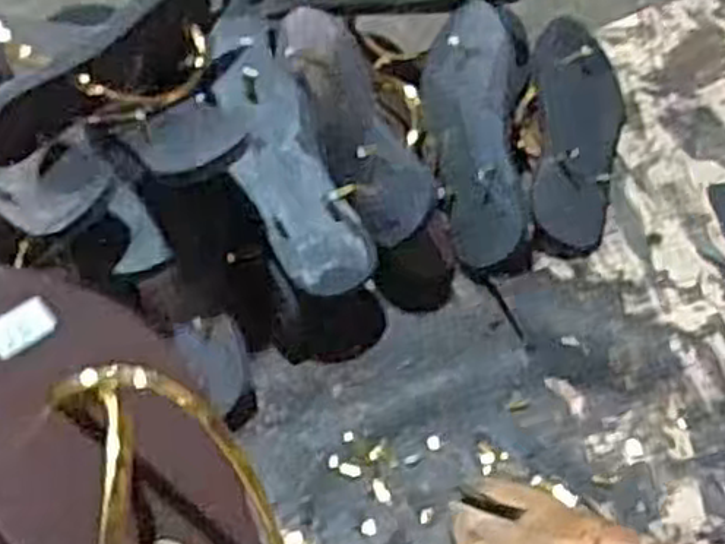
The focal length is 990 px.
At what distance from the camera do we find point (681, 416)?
2.395 feet

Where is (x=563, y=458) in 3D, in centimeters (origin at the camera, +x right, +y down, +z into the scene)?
(15.1, 14.0, 73.3)

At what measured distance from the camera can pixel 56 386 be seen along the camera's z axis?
1.193ft

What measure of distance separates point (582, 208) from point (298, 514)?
0.342m

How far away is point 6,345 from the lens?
0.359 metres

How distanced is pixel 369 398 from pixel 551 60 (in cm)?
35.6

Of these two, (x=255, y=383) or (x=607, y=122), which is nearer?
(x=255, y=383)

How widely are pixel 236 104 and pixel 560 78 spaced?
291 mm

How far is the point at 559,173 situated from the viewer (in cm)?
84.3

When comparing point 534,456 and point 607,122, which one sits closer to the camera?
point 534,456

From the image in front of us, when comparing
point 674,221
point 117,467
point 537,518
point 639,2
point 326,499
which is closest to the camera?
point 117,467

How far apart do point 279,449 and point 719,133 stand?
47.8 cm

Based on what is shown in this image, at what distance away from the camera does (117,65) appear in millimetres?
778

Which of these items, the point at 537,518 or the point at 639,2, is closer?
the point at 537,518

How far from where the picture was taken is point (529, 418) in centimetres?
75.1

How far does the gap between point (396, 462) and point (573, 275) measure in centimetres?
21.3

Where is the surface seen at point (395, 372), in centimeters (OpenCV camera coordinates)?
(2.7, 7.8, 77.8)

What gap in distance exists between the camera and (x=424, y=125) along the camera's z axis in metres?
0.844

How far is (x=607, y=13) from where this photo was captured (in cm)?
98.4

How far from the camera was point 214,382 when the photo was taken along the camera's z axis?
78.2 cm

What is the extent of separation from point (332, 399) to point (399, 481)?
0.085 meters

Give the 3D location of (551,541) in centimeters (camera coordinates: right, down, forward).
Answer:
(12.3, 17.5, 63.7)

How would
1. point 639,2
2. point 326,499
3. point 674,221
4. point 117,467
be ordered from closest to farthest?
point 117,467, point 326,499, point 674,221, point 639,2
